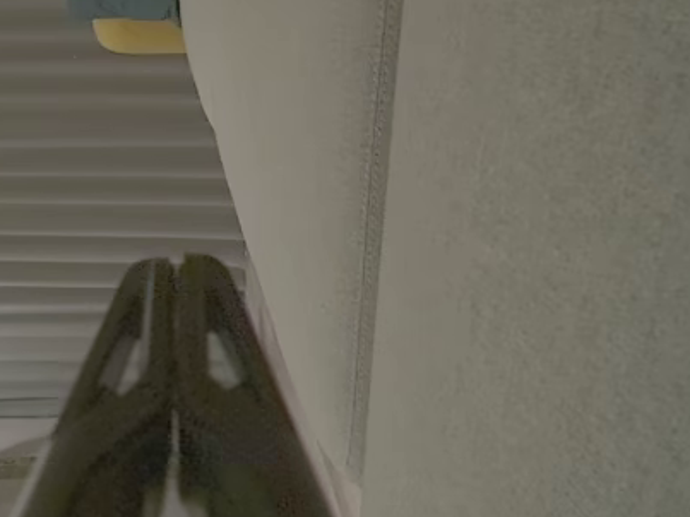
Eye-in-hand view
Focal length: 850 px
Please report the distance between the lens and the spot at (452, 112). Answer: approximately 32.5cm
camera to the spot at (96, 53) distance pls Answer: approximately 359.6cm
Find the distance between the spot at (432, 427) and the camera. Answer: approximately 35.3cm
